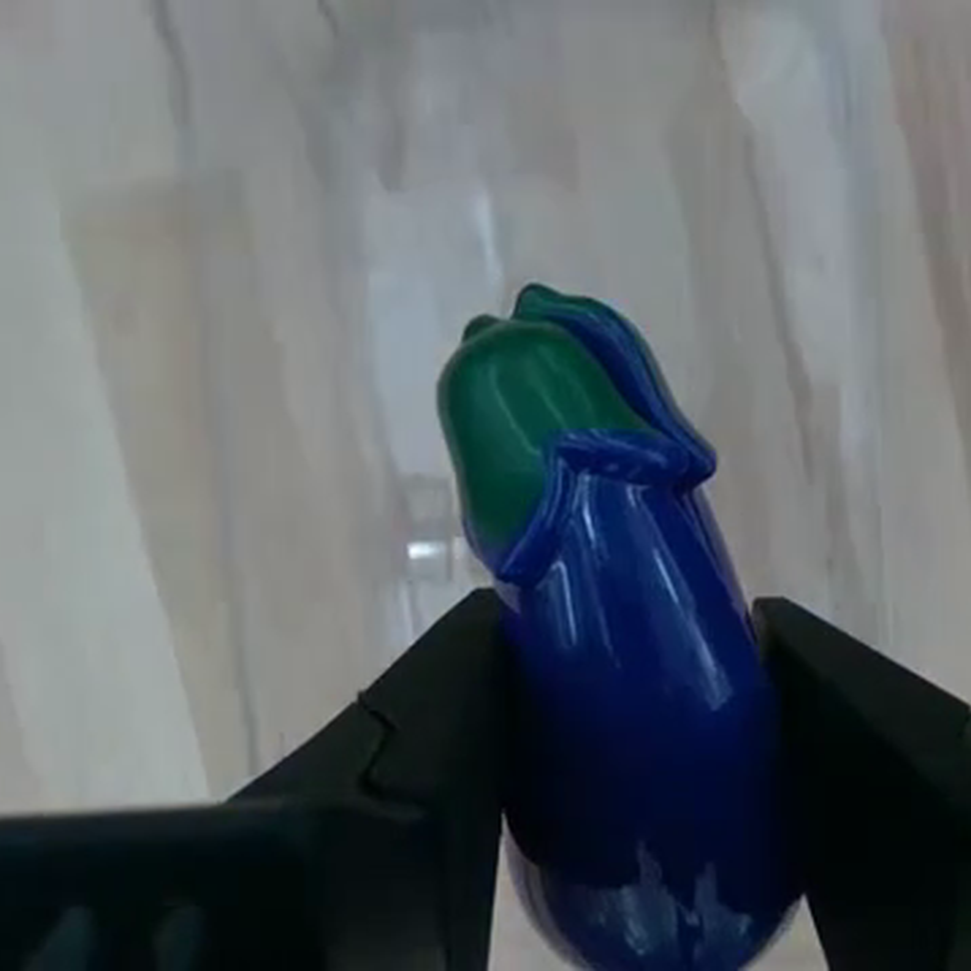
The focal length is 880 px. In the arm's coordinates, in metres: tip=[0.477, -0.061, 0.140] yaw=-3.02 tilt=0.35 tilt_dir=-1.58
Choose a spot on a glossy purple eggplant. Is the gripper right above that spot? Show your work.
Glossy purple eggplant: at (657, 880)
Going straight down, the gripper lands at: (652, 643)
Error right in the image ≈ -0.002 m
Error up in the image ≈ -0.019 m
Image right, in the arm's axes = (cos(yaw), sin(yaw)) = (cos(-3.02), sin(-3.02)) = (-0.993, -0.121)
Image up, in the arm's axes = (-sin(yaw), cos(yaw)) = (0.121, -0.993)
Move = error right · image right + error up · image up = -0.002 · (-0.993, -0.121) + (-0.019) · (0.121, -0.993) = (0.000, 0.019) m
New position = tip + move = (0.477, -0.061) + (0.000, 0.019) = (0.477, -0.042) m
Length of the move = √(0.000² + 0.019²) = 0.019 m
Lined up (within 0.02 m)? 0.019 < 0.02, so yes
